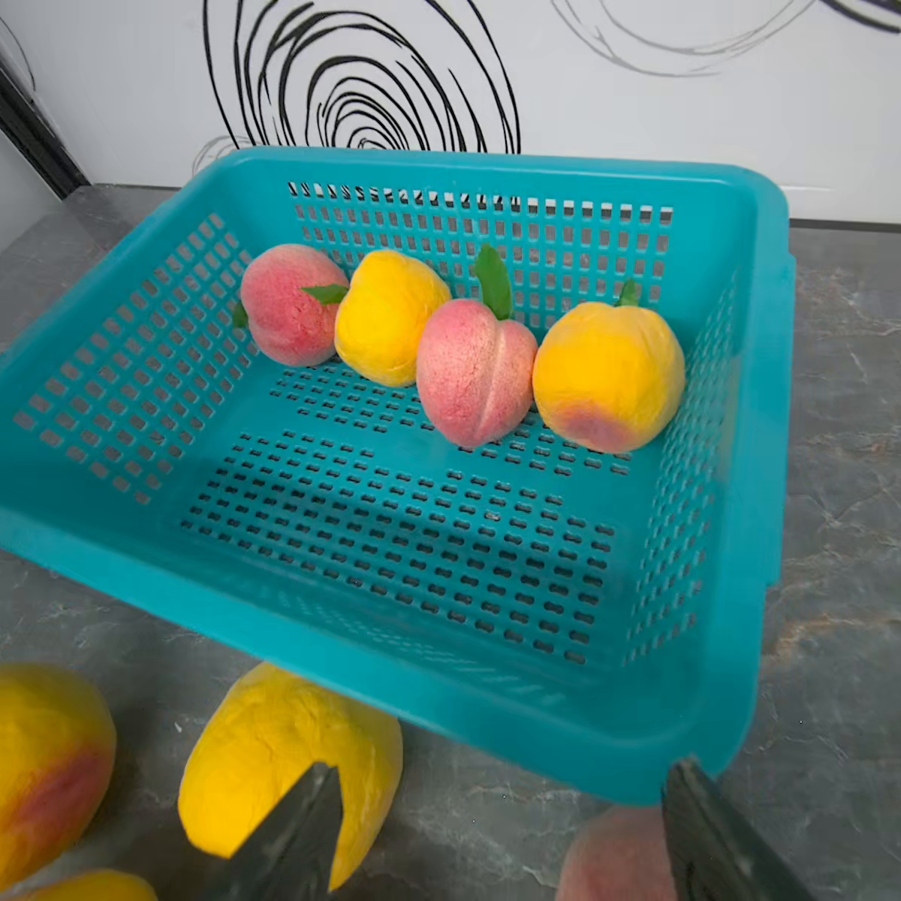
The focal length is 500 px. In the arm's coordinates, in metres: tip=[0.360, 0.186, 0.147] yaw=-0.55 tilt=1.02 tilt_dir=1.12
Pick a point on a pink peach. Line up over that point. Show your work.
Pink peach: pixel (607, 857)
Going straight down, the gripper lands at: (548, 752)
Offset right in the image ≈ 0.013 m
Offset up in the image ≈ -0.025 m
Image right, in the arm's axes = (cos(yaw), sin(yaw)) = (cos(-0.55), sin(-0.55)) = (0.853, -0.523)
Image up, in the arm's axes = (-sin(yaw), cos(yaw)) = (0.523, 0.853)
Move = offset right × image right + offset up × image up = 0.013 × (0.853, -0.523) + (-0.025) × (0.523, 0.853) = (-0.002, -0.028) m
New position = tip + move = (0.360, 0.186) + (-0.002, -0.028) = (0.358, 0.158) m
Distance to move = √((-0.002)² + (-0.028)²) = 0.028 m
Lined up to begin with (within 0.02 m)? 0.028 ≥ 0.02, so no
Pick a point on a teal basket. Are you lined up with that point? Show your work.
Teal basket: pixel (484, 167)
Going straight down, the gripper lands at: (548, 752)
Offset right in the image ≈ -0.026 m
Offset up in the image ≈ 0.269 m
Image right, in the arm's axes = (cos(yaw), sin(yaw)) = (cos(-0.55), sin(-0.55)) = (0.853, -0.523)
Image up, in the arm's axes = (-sin(yaw), cos(yaw)) = (0.523, 0.853)
Move = offset right × image right + offset up × image up = -0.026 × (0.853, -0.523) + 0.269 × (0.523, 0.853) = (0.119, 0.243) m
New position = tip + move = (0.360, 0.186) + (0.119, 0.243) = (0.479, 0.429) m
Distance to move = √(0.119² + 0.243²) = 0.271 m
Lined up (within 0.02 m)? 0.271 ≥ 0.02, so no
